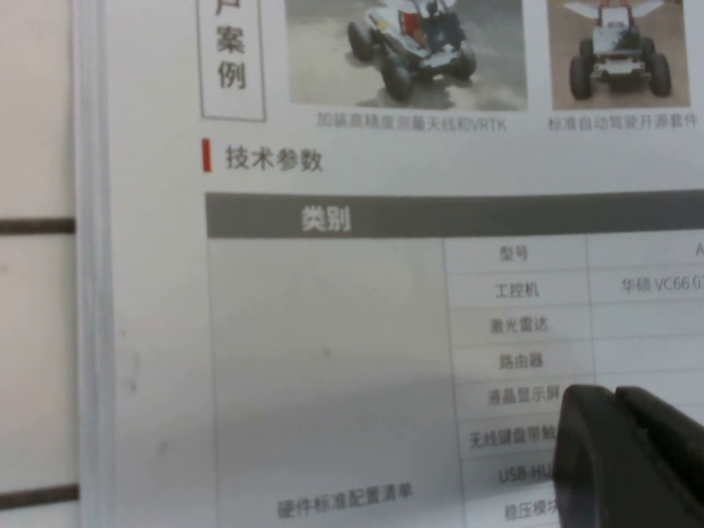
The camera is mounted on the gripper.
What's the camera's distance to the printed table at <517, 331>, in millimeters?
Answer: Roughly 136 mm.
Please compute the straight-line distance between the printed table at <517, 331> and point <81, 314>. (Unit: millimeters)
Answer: They're about 84 mm apart.
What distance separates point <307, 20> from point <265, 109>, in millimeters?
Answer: My estimate is 21 mm.
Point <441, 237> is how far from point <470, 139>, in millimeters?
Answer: They're about 22 mm apart.
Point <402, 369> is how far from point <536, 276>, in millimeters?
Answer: approx 36 mm
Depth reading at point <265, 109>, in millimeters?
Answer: It's about 130 mm away.
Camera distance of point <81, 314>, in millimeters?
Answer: Its depth is about 118 mm.
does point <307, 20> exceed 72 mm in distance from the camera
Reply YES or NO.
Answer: YES
